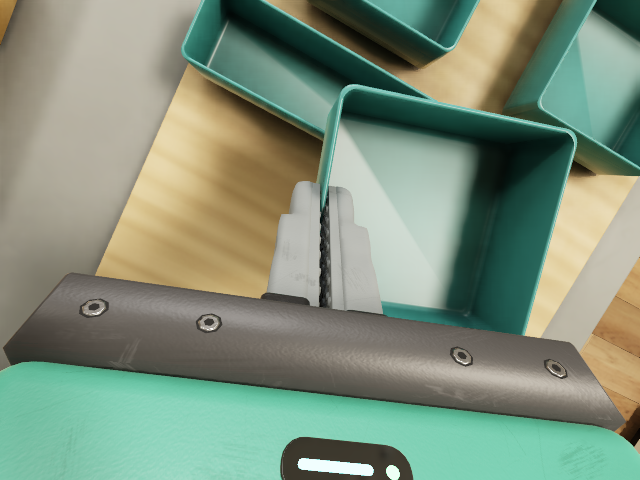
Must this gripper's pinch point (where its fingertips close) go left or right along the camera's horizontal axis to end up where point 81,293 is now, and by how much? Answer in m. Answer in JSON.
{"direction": "left", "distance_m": 0.045}

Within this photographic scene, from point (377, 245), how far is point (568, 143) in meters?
0.093

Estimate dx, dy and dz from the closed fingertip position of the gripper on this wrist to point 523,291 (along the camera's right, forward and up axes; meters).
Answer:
(0.090, 0.003, -0.039)

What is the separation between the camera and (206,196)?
26.8 centimetres

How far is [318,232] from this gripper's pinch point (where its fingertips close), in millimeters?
39

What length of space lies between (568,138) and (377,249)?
95 millimetres

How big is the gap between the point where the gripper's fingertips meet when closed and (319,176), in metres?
0.015

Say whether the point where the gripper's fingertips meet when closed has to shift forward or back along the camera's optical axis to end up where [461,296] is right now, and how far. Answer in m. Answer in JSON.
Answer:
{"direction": "forward", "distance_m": 0.040}

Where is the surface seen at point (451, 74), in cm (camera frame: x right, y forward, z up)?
(9.4, 26.8, 11.8)

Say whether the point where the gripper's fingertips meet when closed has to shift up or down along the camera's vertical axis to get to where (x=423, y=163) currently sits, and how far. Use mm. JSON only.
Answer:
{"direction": "up", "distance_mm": 23}

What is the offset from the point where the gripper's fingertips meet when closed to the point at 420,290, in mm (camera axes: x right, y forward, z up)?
(54, 37, -43)

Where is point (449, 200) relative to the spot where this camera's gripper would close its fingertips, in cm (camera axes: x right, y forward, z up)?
(6.7, 3.0, 0.5)

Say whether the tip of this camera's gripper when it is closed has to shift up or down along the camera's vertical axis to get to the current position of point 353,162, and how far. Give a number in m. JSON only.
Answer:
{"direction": "up", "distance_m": 0.023}

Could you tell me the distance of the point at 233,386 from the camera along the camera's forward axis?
0.062 meters

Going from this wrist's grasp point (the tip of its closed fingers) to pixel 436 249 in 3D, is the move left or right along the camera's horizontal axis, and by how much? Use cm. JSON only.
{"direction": "right", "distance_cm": 6.1}

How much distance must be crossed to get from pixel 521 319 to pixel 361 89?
12.0 centimetres

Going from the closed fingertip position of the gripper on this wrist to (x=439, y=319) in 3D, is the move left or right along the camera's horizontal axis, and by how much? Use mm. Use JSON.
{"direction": "right", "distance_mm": 62}

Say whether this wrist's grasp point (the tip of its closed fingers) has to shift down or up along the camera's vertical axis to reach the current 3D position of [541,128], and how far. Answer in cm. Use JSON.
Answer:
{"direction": "up", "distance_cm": 2.9}

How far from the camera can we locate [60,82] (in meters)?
0.255

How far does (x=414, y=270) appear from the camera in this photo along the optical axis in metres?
0.199
